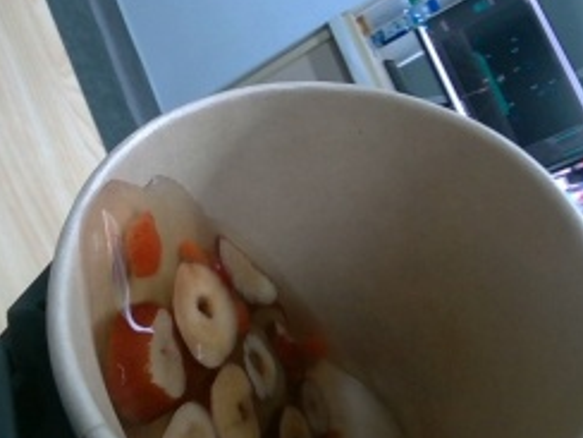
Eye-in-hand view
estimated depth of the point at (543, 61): 1.625 meters
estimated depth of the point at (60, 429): 0.070 meters
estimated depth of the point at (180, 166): 0.092 meters
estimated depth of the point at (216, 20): 1.551 meters
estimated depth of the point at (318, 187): 0.113 meters
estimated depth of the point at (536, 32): 1.626 meters
